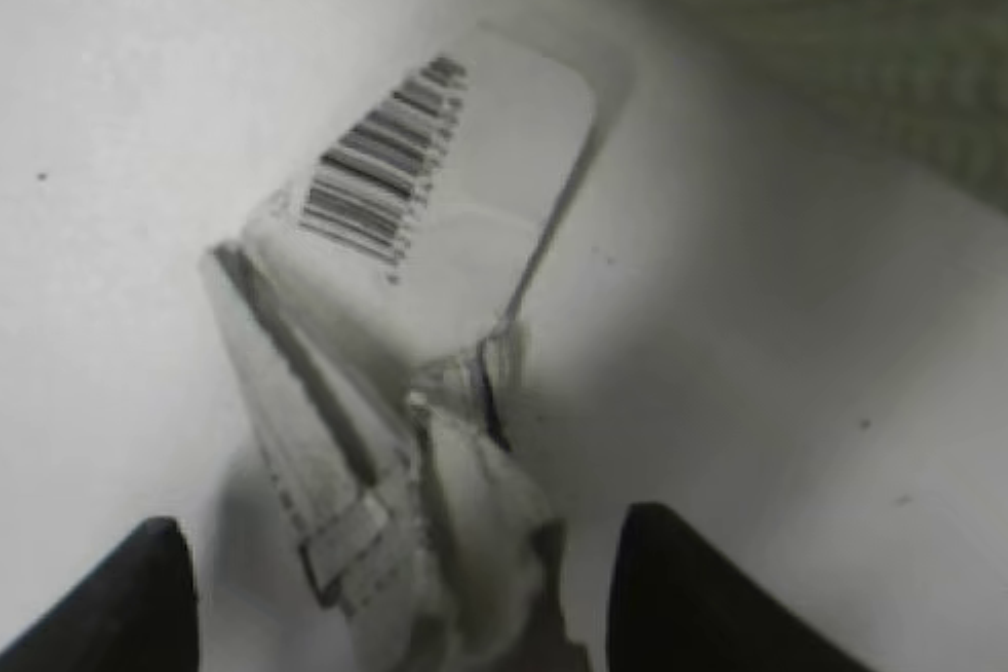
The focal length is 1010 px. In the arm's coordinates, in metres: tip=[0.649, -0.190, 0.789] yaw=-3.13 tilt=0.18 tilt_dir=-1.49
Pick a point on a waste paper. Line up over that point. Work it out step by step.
Waste paper: pixel (413, 481)
Going straight down, the gripper lands at: (406, 593)
Offset right in the image ~ 0.001 m
Offset up in the image ~ 0.016 m
Image right, in the arm's axes = (cos(yaw), sin(yaw)) = (cos(-3.13), sin(-3.13)) = (-1.000, -0.012)
Image up, in the arm's axes = (-sin(yaw), cos(yaw)) = (0.012, -1.000)
Move = offset right * image right + offset up * image up = 0.001 * (-1.000, -0.012) + 0.016 * (0.012, -1.000) = (-0.001, -0.016) m
Target = tip + move = (0.649, -0.190) + (-0.001, -0.016) = (0.648, -0.206) m
Distance to move = sqrt((-0.001)**2 + (-0.016)**2) = 0.016 m
Lined up before the move (within 0.02 m)? 0.016 < 0.02, so yes
